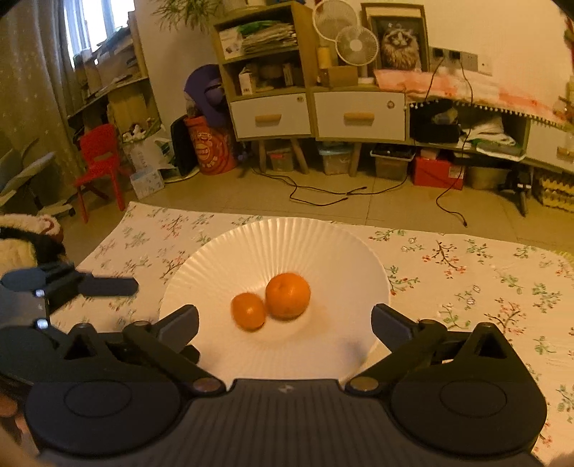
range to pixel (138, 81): 136.8 cm
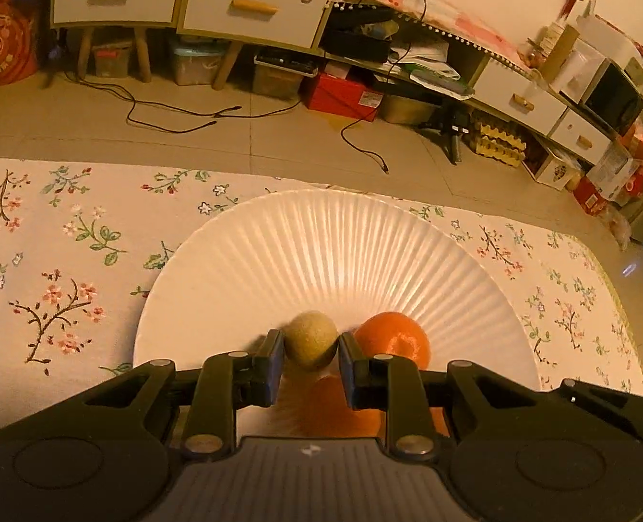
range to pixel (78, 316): 14.9 cm
